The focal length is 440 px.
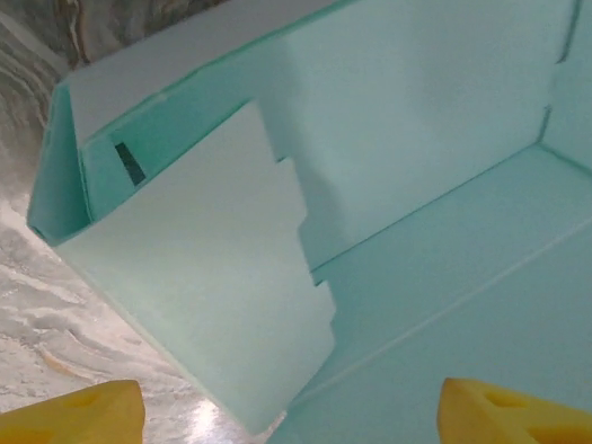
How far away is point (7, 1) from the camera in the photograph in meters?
0.078

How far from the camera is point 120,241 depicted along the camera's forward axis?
2.75 inches

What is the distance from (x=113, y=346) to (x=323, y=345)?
0.070 metres

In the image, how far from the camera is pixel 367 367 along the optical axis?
14.0 centimetres

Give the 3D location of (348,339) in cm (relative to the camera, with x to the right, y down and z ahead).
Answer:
(1.8, 3.9, 14.6)

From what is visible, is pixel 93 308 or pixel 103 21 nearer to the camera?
pixel 103 21

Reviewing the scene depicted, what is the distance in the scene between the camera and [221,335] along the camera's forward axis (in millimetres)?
98

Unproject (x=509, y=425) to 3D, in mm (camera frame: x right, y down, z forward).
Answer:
(33, 32, 69)

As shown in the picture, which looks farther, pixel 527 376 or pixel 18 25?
pixel 527 376

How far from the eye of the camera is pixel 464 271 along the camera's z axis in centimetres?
15.3

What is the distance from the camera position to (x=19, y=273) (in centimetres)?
11.1

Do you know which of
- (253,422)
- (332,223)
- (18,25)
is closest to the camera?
(18,25)

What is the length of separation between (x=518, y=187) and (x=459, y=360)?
7.2 cm

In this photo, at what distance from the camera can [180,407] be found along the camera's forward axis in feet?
0.613

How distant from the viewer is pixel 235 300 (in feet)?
0.317

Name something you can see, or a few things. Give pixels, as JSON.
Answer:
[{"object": "paper box", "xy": [424, 136]}]

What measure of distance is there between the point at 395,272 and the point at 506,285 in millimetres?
36

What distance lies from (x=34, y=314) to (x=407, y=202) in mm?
126
